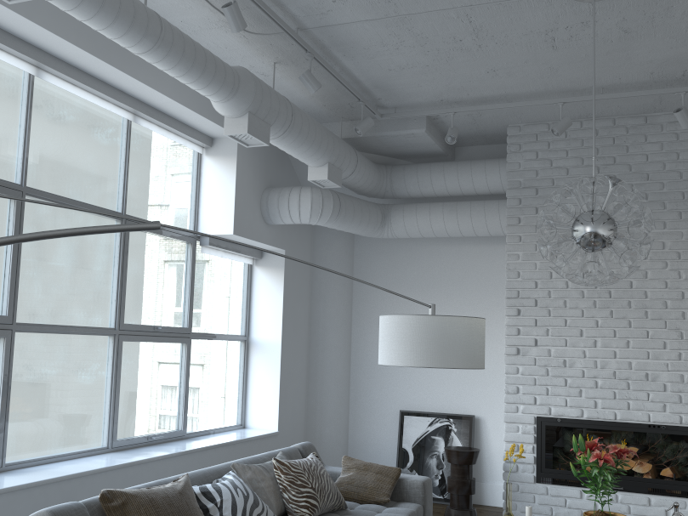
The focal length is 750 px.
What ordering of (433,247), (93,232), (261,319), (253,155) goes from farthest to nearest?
(433,247) > (261,319) > (253,155) > (93,232)

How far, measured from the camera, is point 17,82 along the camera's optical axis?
19977 mm

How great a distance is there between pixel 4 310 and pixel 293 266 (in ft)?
34.9

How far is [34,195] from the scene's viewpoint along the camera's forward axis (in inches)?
168

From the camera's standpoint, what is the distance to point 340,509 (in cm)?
429

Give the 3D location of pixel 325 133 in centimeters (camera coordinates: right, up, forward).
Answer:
(-14, 91, 553)

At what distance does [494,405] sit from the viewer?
6.69 meters

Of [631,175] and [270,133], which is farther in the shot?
[631,175]

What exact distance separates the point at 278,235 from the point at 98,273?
17934mm

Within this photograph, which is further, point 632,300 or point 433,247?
point 433,247

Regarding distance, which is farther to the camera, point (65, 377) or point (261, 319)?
point (65, 377)

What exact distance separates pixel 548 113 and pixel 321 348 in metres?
2.88

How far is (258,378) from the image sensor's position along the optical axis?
6.55m

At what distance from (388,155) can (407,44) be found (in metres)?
2.22

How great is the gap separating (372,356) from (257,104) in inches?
129

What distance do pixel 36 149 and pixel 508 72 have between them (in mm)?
18926

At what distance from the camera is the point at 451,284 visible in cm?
696

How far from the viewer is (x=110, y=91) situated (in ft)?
15.6

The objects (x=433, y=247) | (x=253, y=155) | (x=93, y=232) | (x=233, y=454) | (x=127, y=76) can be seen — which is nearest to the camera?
(x=93, y=232)

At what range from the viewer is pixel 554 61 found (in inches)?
196

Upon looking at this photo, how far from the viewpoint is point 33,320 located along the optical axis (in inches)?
789

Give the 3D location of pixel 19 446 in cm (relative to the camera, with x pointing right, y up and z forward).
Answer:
(-865, -504, 1975)

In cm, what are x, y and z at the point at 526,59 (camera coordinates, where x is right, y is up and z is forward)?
(118, 128, 496)
